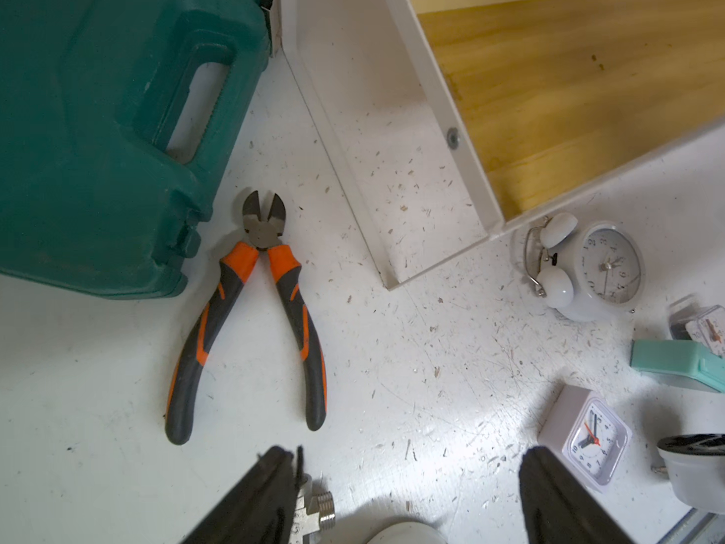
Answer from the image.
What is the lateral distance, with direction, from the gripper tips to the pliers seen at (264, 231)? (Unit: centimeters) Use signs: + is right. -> -10.0
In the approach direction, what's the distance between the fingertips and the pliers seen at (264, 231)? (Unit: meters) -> 0.154
